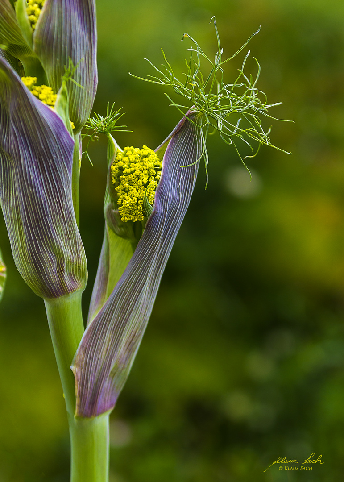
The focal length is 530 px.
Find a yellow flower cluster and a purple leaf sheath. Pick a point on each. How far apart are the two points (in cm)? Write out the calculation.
Yellow flower cluster: at (134, 180), depth ≈ 17.8 cm
Purple leaf sheath: at (137, 284), depth ≈ 18.9 cm
Difference in the image plane ≈ 3.6 cm
Depth difference = 18.9 - 17.8 = 1.1 cm
Total distance = √(difference in the image plane² + depth difference²) = √(3.6² + 1.1²) = 3.8 cm
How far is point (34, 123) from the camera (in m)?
0.159
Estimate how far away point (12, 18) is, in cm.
15.8
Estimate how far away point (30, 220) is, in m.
0.169
